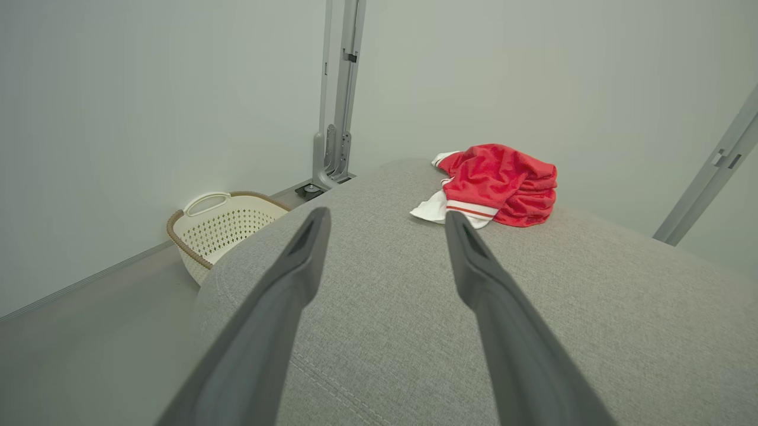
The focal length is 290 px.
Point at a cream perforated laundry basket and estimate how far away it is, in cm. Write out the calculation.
Pixel: (222, 228)
Edges: (180, 254), (255, 192)
Span in pixels = √((255 - 180)² + (254 - 192)²) = 97 px
Physical span ≈ 22.7 cm
Depth = focal length × physical span / span in pixels = 290 × 22.7 / 97 = 67.9 cm
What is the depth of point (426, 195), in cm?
43.2
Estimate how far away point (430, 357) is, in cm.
22.8
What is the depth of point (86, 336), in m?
0.48
